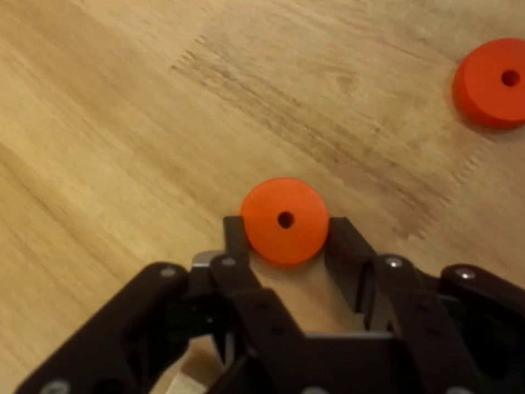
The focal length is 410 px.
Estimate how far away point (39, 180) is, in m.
0.193
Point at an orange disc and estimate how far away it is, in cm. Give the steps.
Position in the image: (284, 213)
Edge pixels: (272, 179), (300, 262)
Apparent size = sqrt((300 - 272)^2 + (262 - 179)^2) = 88 px
Physical size ≈ 3.5 cm
Depth = focal length * physical size / apparent size = 410 * 3.5 / 88 = 16.3 cm
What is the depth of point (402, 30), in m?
0.184
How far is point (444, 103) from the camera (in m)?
0.177
